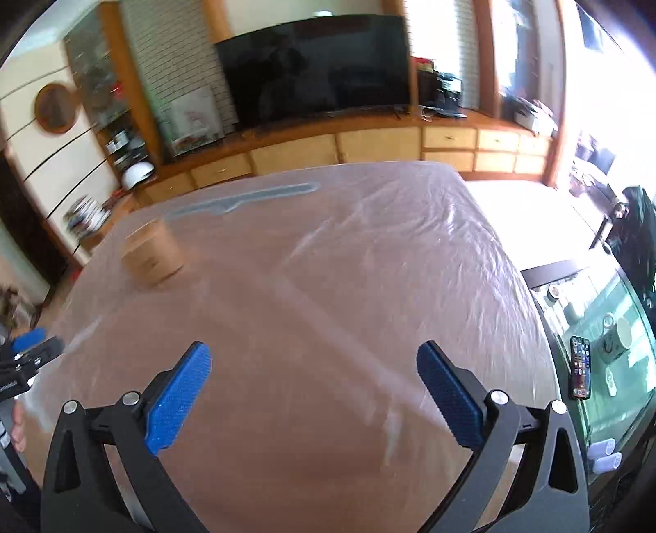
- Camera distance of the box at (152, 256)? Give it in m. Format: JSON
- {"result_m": 0.251}
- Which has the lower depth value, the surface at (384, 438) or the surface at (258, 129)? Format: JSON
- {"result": "surface at (384, 438)"}
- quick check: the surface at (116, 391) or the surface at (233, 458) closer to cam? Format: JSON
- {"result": "surface at (233, 458)"}
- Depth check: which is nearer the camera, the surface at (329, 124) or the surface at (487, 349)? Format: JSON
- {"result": "surface at (487, 349)"}
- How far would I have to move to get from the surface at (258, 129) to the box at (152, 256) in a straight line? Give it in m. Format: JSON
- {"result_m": 1.677}
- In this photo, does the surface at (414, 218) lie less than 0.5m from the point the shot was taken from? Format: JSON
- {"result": true}
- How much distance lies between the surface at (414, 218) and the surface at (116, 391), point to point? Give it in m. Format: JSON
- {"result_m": 0.381}
